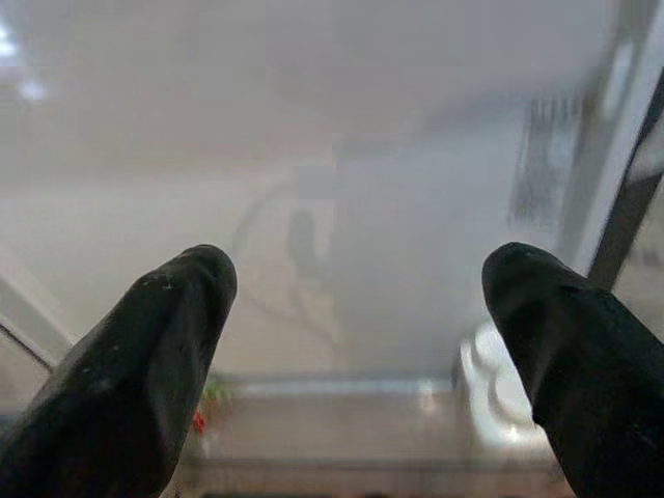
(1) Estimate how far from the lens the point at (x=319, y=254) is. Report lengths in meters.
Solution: Approximately 0.353 m.
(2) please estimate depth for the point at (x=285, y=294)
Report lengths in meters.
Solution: Approximately 0.394 m.
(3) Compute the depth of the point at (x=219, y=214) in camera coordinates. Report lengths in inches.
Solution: Approximately 13.1 in.
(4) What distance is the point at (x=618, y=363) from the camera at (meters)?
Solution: Approximately 0.061 m.
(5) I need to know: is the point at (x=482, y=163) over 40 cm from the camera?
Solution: No.
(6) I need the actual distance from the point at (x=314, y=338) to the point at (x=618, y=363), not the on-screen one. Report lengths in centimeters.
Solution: Approximately 39.7 cm.
